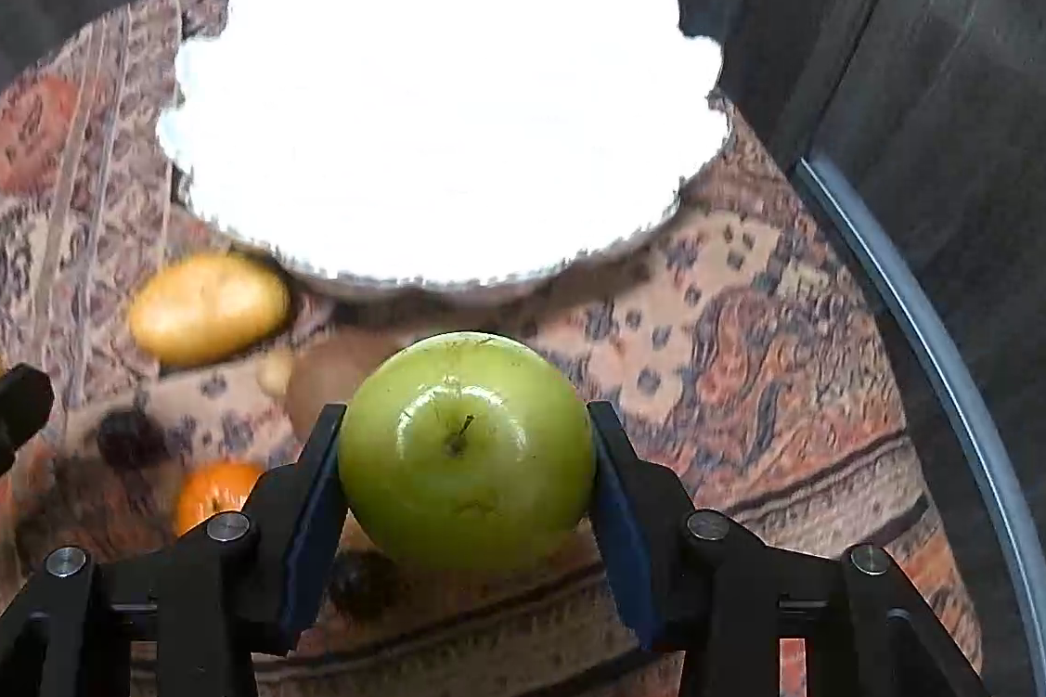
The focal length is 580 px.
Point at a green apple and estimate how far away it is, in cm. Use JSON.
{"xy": [465, 441], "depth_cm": 8.8}
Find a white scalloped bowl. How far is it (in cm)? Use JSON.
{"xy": [470, 119], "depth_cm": 32.1}
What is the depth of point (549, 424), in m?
0.091
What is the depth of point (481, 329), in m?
0.254
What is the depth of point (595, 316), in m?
0.255
